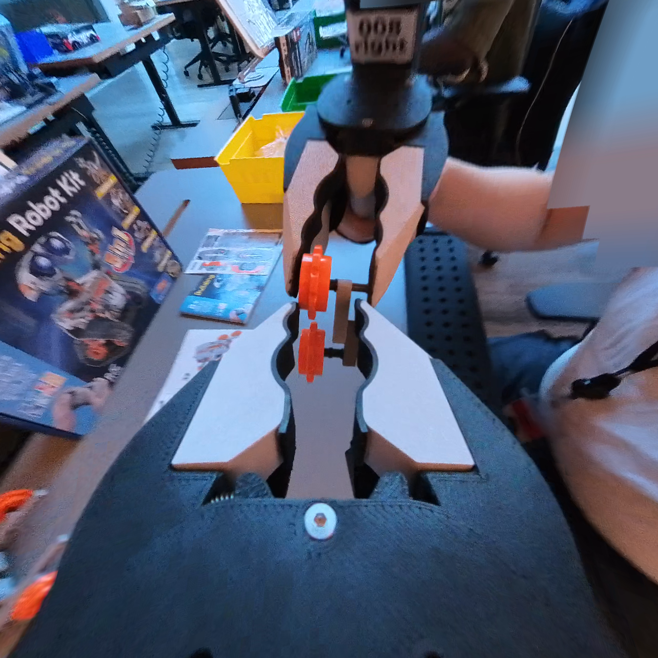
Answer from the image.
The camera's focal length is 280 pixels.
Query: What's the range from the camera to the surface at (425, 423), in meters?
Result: 0.072 m
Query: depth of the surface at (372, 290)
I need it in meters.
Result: 0.146 m
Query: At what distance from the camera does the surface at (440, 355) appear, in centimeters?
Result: 34.9 cm
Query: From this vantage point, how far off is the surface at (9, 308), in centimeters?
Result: 27.8 cm
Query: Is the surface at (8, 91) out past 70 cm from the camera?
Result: yes
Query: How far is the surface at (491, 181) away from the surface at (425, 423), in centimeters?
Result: 34.4 cm
